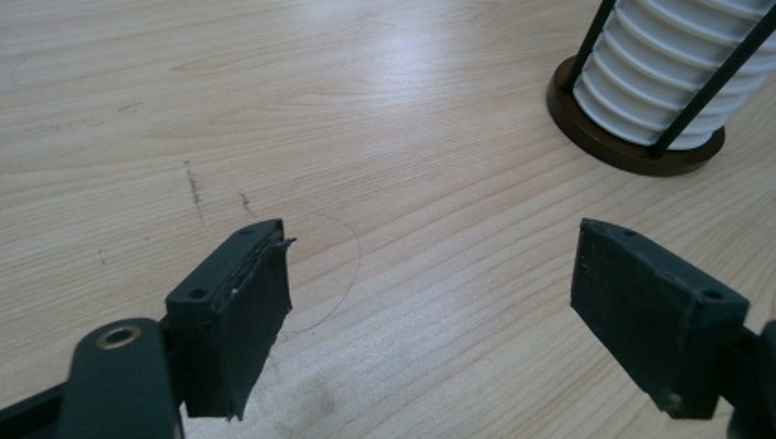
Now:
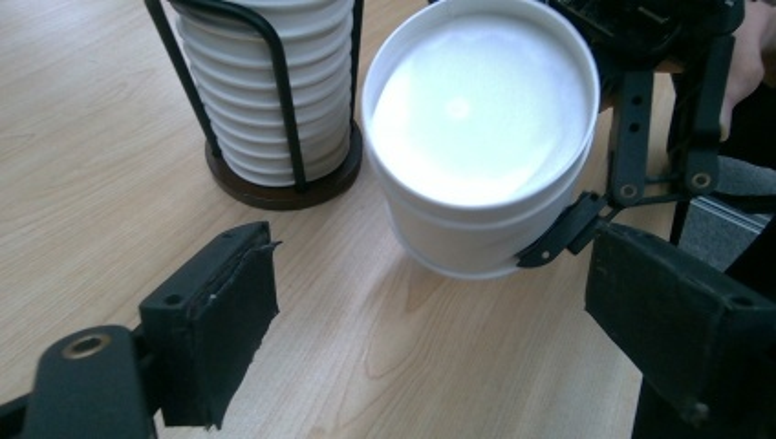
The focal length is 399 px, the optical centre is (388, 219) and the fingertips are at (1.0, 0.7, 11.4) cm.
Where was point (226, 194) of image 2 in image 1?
[561, 132]
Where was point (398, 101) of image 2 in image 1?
out of view
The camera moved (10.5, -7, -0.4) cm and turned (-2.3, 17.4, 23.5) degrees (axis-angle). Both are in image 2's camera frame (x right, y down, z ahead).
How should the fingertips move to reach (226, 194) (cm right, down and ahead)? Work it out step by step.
In image 1: (561, 132)
Lens distortion: small
Corrected for the turn = (561, 132) rotated by (2.3, -17.4, -23.5) degrees = (386, 87)
Shift in x = 386 - 226 = 160 px
Pixels from centre = 386 - 388 = -2 px
Depth = (focal length * move right - pixels from centre * move ahead) / shift = (399 * 10.5 - (-2) * (-0.4)) / 160 = (4189.5 - 0.8) / 160 = 4188.7 / 160 = 26.2 cm
Right of the camera = (x - centre x) * depth / focal length = (226 - 388) * 26.2 / 399 = -10.6 cm
Down from the camera = (y - centre y) * depth / focal length = (194 - 219) * 26.2 / 399 = -1.6 cm
From the fingertips = (right, down, depth) - fingertips = (-10.6, -1.6, 26.2) - (1.0, 0.7, 11.4) = (-11.6, -2.3, 14.8) cm
Between the fingers? no
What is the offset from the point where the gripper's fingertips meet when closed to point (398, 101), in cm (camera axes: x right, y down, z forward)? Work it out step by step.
In image 1: out of view, so can't triangulate
Estimated depth: about 12.9 cm
Right of the camera = (x - centre x) * depth / focal length = (398 - 388) * 12.9 / 399 = 0.3 cm
Down from the camera = (y - centre y) * depth / focal length = (101 - 219) * 12.9 / 399 = -3.8 cm
From the fingertips = (right, down, depth) - fingertips = (0.3, -3.8, 12.9) - (1.0, 0.7, 11.4) = (-0.7, -4.5, 1.5) cm
Between the fingers? no
